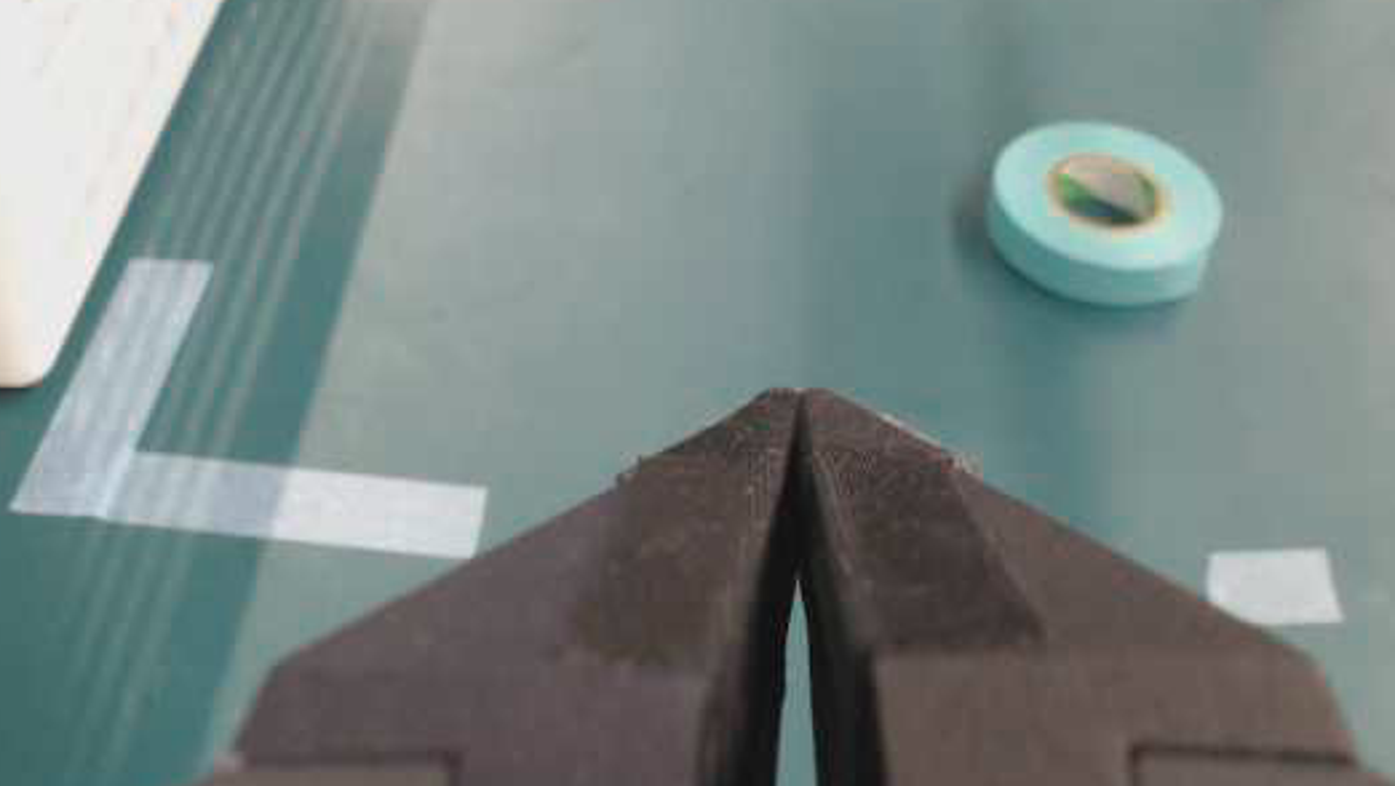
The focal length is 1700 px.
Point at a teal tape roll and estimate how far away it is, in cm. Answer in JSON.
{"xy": [1105, 212], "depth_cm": 42.2}
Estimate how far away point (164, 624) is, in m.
0.314
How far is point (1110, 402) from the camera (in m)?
0.380
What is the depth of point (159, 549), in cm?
32.6
